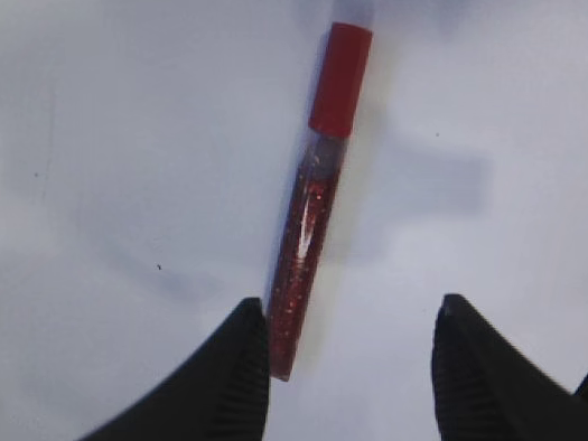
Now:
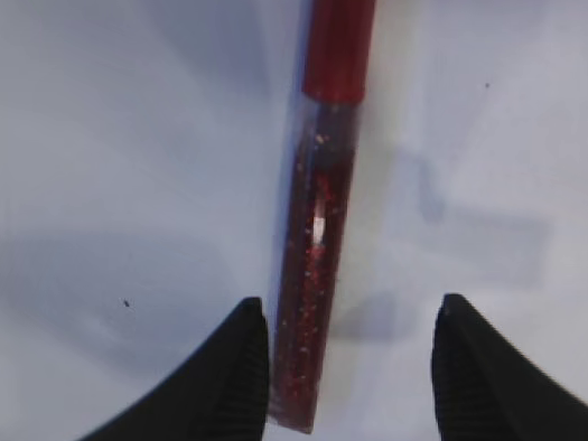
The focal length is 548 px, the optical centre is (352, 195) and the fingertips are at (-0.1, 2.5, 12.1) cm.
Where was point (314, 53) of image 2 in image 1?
[318, 98]
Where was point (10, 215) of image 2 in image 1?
[71, 179]
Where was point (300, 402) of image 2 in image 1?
[282, 354]
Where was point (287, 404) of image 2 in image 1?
[272, 354]
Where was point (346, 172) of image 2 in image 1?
[333, 184]
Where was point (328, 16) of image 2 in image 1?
[330, 74]
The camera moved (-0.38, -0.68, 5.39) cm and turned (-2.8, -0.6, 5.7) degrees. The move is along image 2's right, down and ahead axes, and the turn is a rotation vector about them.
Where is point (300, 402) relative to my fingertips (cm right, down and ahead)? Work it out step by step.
Same point in image 1: (282, 354)
Lens distortion: small
Without the rotation = (282, 354) rotated by (2.8, 0.6, -5.7) degrees = (303, 331)
Shift in y = 331 − 402 = -71 px
Pixels from centre = 331 − 195 = 136 px
Depth = (focal length × move down − pixels from centre × move ahead) / shift = (548 × (-0.68) − 136 × 5.39) / (-71) = (-372.64 − 733.04) / (-71) = -1105.68 / (-71) = 15.6 cm
Right of the camera = (x − centre x) × depth / focal length = (300 − 352) × 15.6 / 548 = -1.5 cm
Down from the camera = (y − centre y) × depth / focal length = (402 − 195) × 15.6 / 548 = 5.9 cm
From the fingertips = (right, down, depth) − fingertips = (-1.5, 5.9, 15.6) − (-0.1, 2.5, 12.1) = (-1.4, 3.4, 3.5) cm
Between the fingers? no
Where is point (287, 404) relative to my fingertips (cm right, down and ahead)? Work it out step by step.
Same point in image 1: (272, 354)
Lens distortion: small
Without the rotation = (272, 354) rotated by (2.8, 0.6, -5.7) degrees = (293, 332)
Shift in y = 332 − 404 = -72 px
Pixels from centre = 332 − 195 = 137 px
Depth = (focal length × move down − pixels from centre × move ahead) / shift = (548 × (-0.68) − 137 × 5.39) / (-72) = (-372.64 − 738.43) / (-72) = -1111.07 / (-72) = 15.4 cm
Right of the camera = (x − centre x) × depth / focal length = (287 − 352) × 15.4 / 548 = -1.8 cm
Down from the camera = (y − centre y) × depth / focal length = (404 − 195) × 15.4 / 548 = 5.9 cm
From the fingertips = (right, down, depth) − fingertips = (-1.8, 5.9, 15.4) − (-0.1, 2.5, 12.1) = (-1.7, 3.4, 3.3) cm
Between the fingers? no
